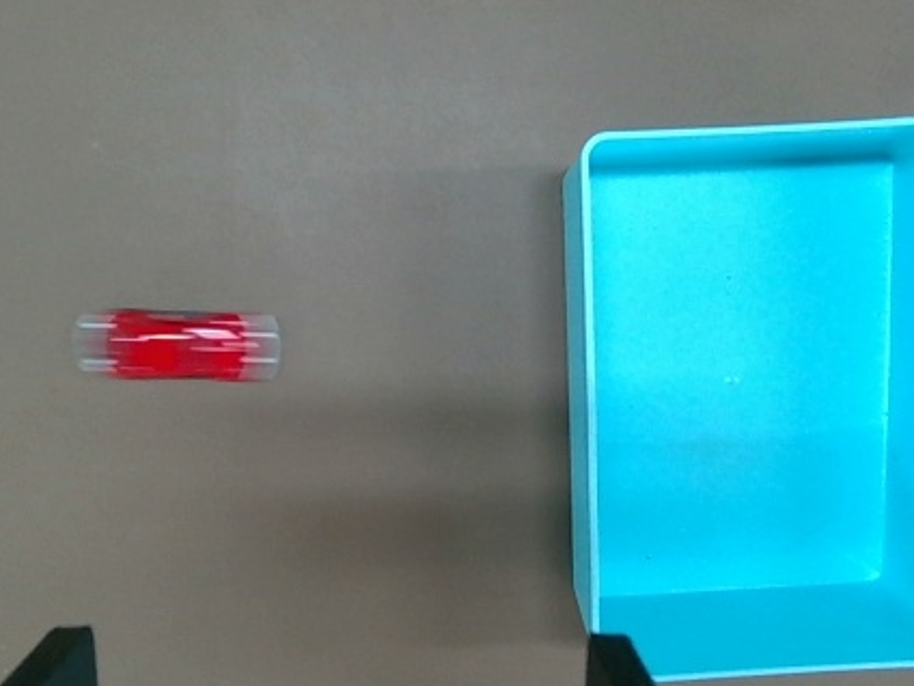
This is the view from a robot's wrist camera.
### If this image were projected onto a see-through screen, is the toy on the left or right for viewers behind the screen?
Right

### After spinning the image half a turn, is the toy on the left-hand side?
No

